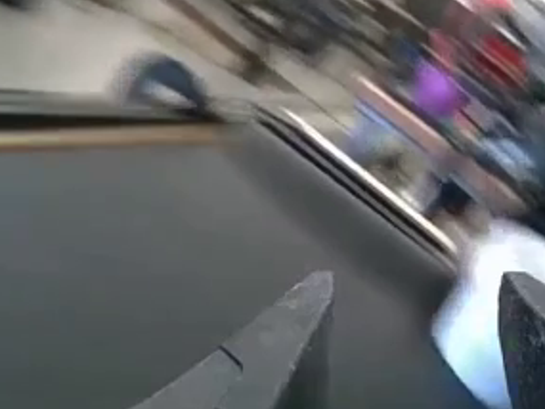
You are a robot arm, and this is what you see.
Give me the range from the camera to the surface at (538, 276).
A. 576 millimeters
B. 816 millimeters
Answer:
A
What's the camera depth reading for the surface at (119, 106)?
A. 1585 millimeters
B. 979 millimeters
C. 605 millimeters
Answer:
C
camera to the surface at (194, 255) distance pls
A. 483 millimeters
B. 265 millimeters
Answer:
A
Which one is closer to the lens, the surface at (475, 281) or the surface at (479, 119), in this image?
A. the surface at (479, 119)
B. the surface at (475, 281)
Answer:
B
